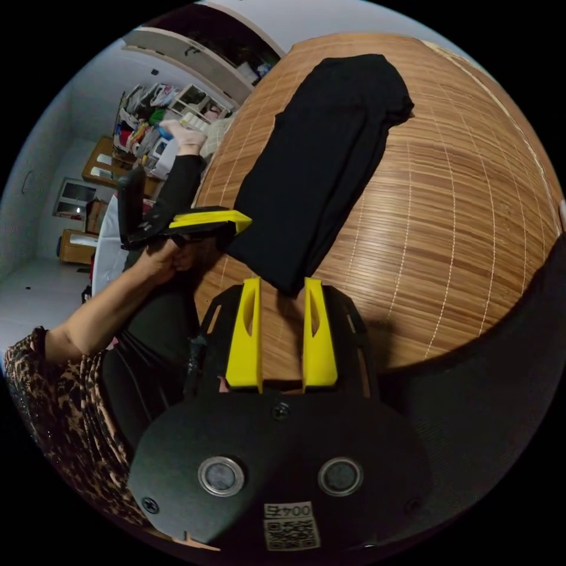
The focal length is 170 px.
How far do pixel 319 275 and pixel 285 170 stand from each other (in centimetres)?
16.3

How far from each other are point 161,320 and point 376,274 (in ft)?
1.203

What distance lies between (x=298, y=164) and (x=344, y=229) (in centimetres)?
11.8

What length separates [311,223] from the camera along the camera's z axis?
0.606 feet

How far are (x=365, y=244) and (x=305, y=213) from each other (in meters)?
0.081

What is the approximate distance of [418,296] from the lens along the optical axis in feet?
0.437

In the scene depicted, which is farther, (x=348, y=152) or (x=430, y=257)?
(x=348, y=152)

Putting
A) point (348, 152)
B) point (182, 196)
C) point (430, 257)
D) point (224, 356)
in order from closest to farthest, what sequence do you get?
point (224, 356)
point (430, 257)
point (348, 152)
point (182, 196)

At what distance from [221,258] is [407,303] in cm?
28.0

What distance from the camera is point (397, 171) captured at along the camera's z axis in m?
0.139

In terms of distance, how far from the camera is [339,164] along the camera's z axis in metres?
0.163

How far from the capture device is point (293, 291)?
19.7 cm

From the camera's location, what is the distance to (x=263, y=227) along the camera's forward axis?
0.723ft

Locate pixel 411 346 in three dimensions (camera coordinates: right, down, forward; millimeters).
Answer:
(131, 61, 134)

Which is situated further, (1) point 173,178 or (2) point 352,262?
(1) point 173,178

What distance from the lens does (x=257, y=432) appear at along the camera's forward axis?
39 mm

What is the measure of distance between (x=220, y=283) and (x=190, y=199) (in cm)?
31.9

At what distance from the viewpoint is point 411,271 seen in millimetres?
138

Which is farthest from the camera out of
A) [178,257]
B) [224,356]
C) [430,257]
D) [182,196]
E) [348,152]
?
[182,196]

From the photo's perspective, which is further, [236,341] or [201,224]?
[201,224]

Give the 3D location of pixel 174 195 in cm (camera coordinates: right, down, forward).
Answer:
(-31.9, -27.0, 37.3)

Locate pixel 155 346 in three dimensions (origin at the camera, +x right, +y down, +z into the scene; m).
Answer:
(-0.244, 0.111, 0.245)

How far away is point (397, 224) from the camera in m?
0.145
